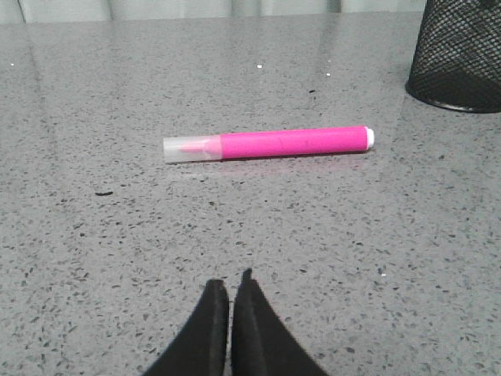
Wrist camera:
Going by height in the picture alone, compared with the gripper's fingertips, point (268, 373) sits lower.
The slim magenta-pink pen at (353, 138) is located 178 mm from the end effector's fingertips.
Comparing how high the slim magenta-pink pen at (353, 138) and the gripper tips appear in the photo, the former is higher.
